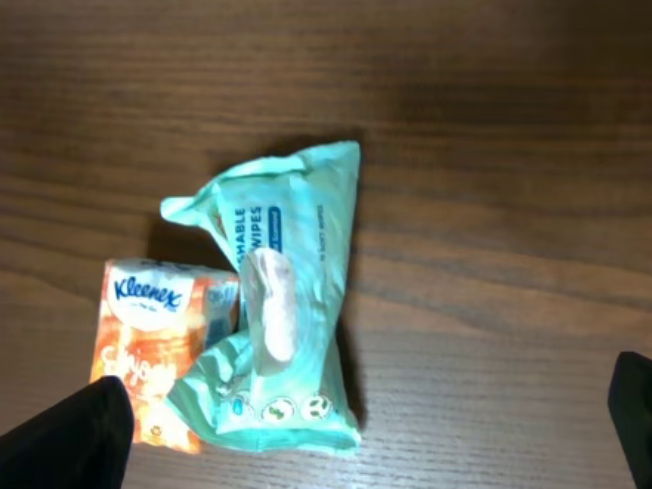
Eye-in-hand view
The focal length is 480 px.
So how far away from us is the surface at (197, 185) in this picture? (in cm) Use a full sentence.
The distance between the lens and the surface at (197, 185) is 22.9 centimeters.

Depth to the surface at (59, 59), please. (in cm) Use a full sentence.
The camera is separated from the surface at (59, 59) by 24.7 centimeters.

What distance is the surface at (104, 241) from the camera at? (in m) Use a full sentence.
In camera coordinates, the surface at (104, 241) has a depth of 0.239 meters.

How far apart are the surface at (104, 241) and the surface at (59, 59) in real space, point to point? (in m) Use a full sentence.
The segment joining the surface at (104, 241) and the surface at (59, 59) has a length of 0.096 meters.

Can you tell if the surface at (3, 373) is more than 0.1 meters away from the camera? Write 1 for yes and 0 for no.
1

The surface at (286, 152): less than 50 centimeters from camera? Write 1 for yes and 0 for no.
1

